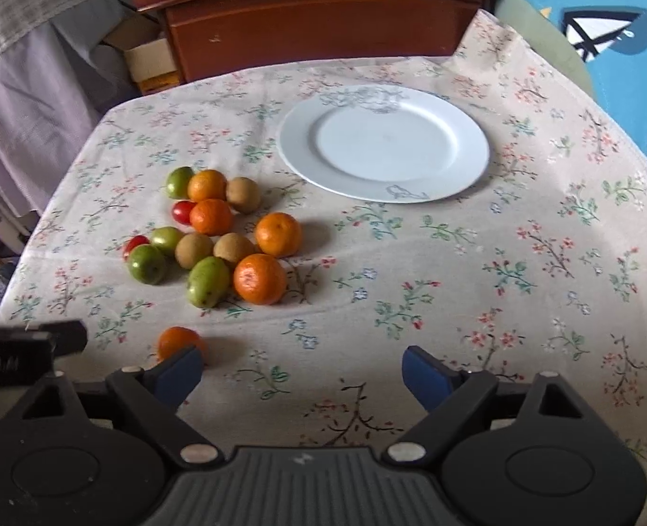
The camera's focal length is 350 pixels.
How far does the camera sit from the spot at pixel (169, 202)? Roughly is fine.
about 30 centimeters
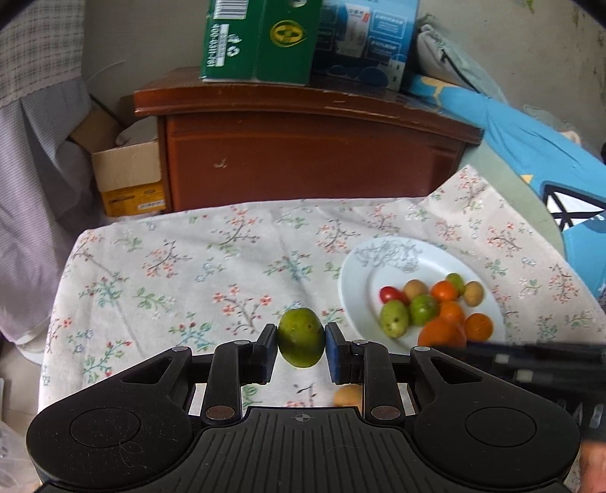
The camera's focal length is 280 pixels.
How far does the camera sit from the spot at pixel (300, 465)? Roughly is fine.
about 4 centimeters
